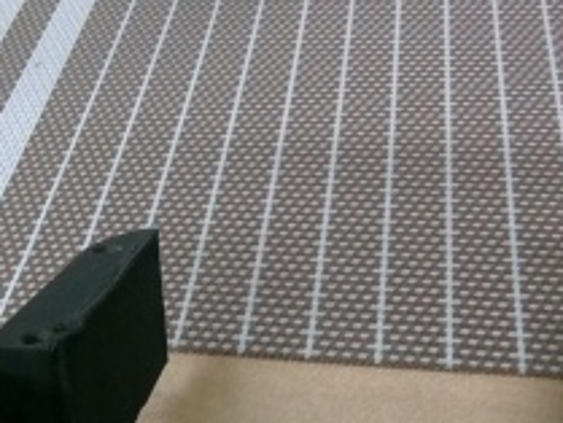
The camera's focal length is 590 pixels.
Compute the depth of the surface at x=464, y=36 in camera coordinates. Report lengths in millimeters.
Depth: 151 millimeters.
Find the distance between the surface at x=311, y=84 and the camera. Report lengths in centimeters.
It's roughly 14.9 centimeters from the lens.
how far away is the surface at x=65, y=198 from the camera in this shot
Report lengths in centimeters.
It's about 13.9 centimeters away.
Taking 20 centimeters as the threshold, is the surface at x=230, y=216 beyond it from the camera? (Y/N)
N
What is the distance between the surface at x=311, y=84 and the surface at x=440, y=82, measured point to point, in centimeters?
About 3.2 centimeters.
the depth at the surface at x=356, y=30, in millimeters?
I'd estimate 158 millimeters.
